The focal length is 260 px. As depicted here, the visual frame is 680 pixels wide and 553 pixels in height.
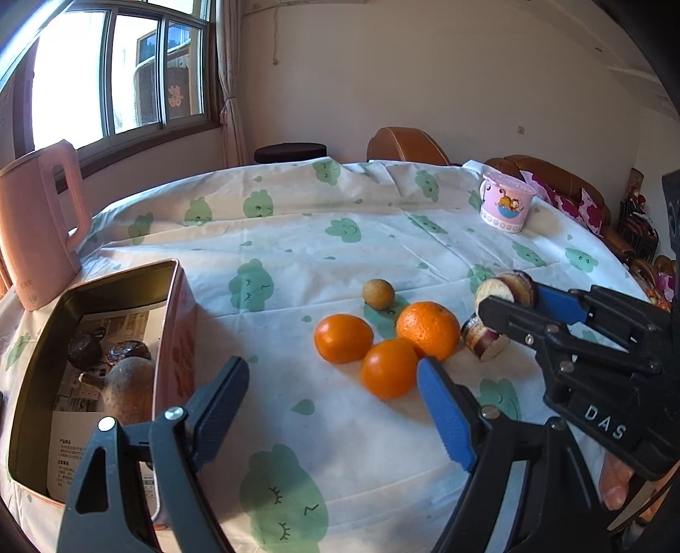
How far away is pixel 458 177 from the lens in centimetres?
42.7

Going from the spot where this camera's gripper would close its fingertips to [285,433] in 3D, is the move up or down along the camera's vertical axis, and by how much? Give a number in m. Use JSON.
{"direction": "down", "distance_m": 0.047}

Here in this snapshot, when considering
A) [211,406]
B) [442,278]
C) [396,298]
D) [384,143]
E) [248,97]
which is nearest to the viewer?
[211,406]

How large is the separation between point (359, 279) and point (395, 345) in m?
0.106

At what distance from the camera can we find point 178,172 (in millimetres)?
1384

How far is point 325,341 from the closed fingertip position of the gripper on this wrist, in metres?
0.031

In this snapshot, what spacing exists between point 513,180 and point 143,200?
625mm

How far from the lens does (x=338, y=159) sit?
2252 millimetres

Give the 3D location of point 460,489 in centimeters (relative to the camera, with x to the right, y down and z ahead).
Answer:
(7.1, 11.1, 10.0)

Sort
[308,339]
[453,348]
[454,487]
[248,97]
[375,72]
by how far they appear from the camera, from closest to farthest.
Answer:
[454,487], [453,348], [308,339], [375,72], [248,97]

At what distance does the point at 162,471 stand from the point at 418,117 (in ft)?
8.634

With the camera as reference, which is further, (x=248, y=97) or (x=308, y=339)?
(x=248, y=97)

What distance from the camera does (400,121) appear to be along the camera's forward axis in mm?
1962

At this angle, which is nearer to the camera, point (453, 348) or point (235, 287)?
point (453, 348)

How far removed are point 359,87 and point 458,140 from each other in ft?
3.475

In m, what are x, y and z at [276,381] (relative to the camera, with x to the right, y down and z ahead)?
(-0.036, 0.059, 0.159)

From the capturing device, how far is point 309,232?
0.318 metres

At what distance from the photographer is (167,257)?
10.40 inches

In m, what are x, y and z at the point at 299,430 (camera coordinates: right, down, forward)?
(-0.019, 0.080, 0.134)

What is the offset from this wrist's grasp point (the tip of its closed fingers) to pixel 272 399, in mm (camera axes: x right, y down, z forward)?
(-37, 32, 18)

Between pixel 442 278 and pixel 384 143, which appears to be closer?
pixel 442 278

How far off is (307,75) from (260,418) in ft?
8.423

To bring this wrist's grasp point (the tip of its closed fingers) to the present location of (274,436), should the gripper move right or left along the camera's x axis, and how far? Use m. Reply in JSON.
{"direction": "left", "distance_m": 0.033}

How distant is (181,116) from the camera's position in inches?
54.06

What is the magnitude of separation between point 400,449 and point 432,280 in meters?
0.171

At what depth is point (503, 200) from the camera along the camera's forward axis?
336mm

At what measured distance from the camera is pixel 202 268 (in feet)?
0.829
